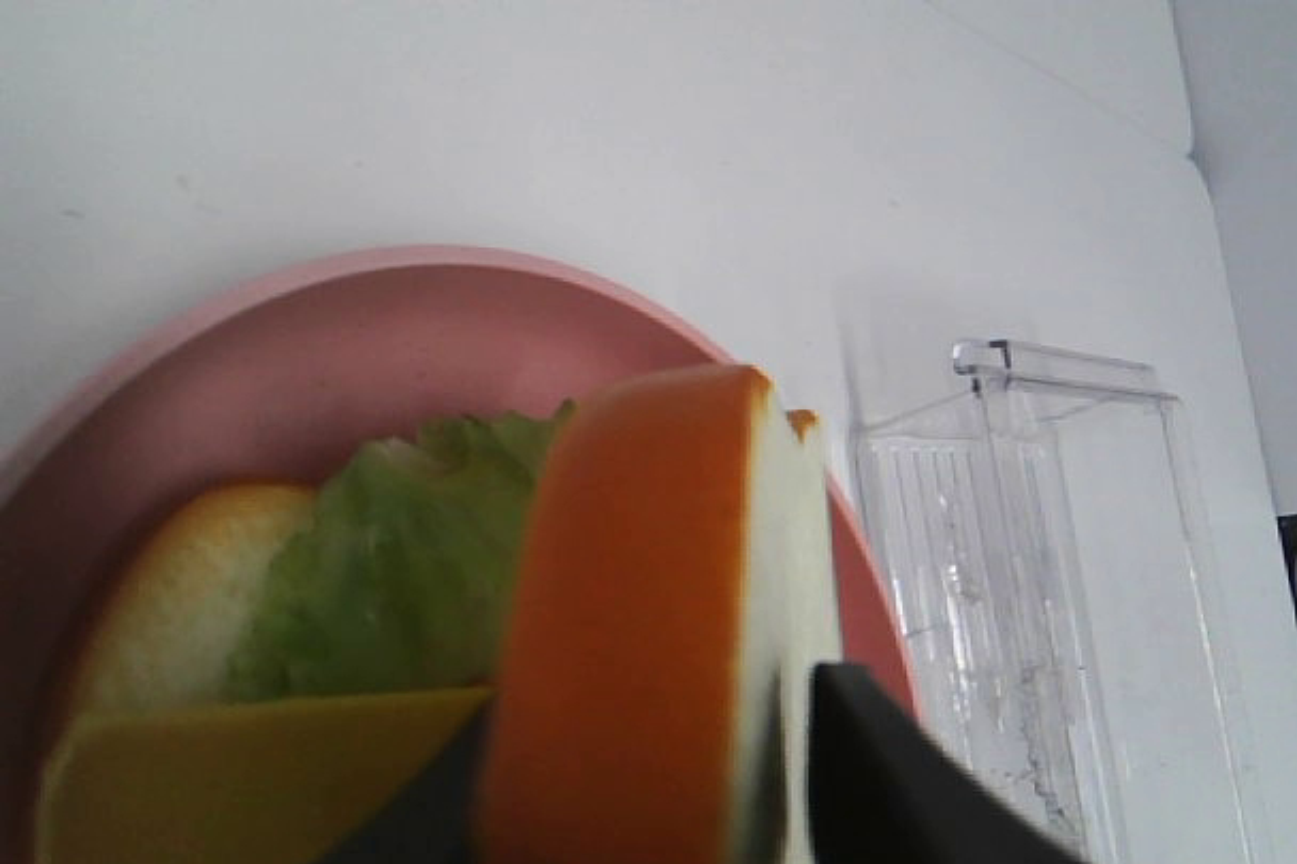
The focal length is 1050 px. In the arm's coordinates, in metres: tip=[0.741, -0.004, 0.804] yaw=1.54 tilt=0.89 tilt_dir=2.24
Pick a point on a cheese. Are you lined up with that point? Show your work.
Cheese: pixel (216, 835)
Spot straight below the gripper: (337, 703)
Gap right in the image ~ -0.036 m
Gap up in the image ~ -0.011 m
Image right, in the arm's axes = (cos(yaw), sin(yaw)) = (cos(1.54), sin(1.54)) = (0.031, 1.000)
Image up, in the arm's axes = (-sin(yaw), cos(yaw)) = (-1.000, 0.031)
Move = gap right * image right + gap up * image up = -0.036 * (0.031, 1.000) + (-0.011) * (-1.000, 0.031) = (0.010, -0.036) m
New position = tip + move = (0.741, -0.004) + (0.010, -0.036) = (0.751, -0.040) m
Distance to move = sqrt(0.010**2 + (-0.036)**2) = 0.037 m
Lined up (within 0.02 m)? 0.037 >= 0.02, so no
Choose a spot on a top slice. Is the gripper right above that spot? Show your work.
Top slice: pixel (621, 707)
Spot straight below the gripper: (337, 703)
Gap right in the image ~ -0.032 m (as if seen from straight overhead; perspective puts the point's pixel right of the landing spot)
Gap up in the image ~ 0.007 m
Image right, in the arm's axes = (cos(yaw), sin(yaw)) = (cos(1.54), sin(1.54)) = (0.031, 1.000)
Image up, in the arm's axes = (-sin(yaw), cos(yaw)) = (-1.000, 0.031)
Move = gap right * image right + gap up * image up = -0.032 * (0.031, 1.000) + 0.007 * (-1.000, 0.031) = (-0.008, -0.032) m
New position = tip + move = (0.741, -0.004) + (-0.008, -0.032) = (0.733, -0.036) m
Distance to move = sqrt((-0.008)**2 + (-0.032)**2) = 0.033 m
Lined up (within 0.02 m)? 0.033 >= 0.02, so no
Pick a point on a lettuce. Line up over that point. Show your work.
Lettuce: pixel (408, 555)
Spot straight below the gripper: (337, 703)
Gap right in the image ~ -0.009 m (as if seen from straight overhead; perspective puts the point's pixel right of the landing spot)
Gap up in the image ~ 0.023 m
Image right, in the arm's axes = (cos(yaw), sin(yaw)) = (cos(1.54), sin(1.54)) = (0.031, 1.000)
Image up, in the arm's axes = (-sin(yaw), cos(yaw)) = (-1.000, 0.031)
Move = gap right * image right + gap up * image up = -0.009 * (0.031, 1.000) + 0.023 * (-1.000, 0.031) = (-0.023, -0.008) m
New position = tip + move = (0.741, -0.004) + (-0.023, -0.008) = (0.718, -0.012) m
Distance to move = sqrt((-0.023)**2 + (-0.008)**2) = 0.024 m
Lined up to begin with (within 0.02 m)? 0.024 >= 0.02, so no
